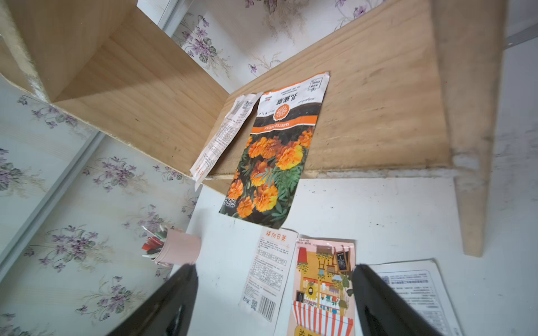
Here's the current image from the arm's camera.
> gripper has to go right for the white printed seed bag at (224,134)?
Nope
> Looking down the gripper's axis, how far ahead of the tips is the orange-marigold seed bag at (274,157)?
125 mm
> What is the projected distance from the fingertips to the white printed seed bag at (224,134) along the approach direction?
251 mm
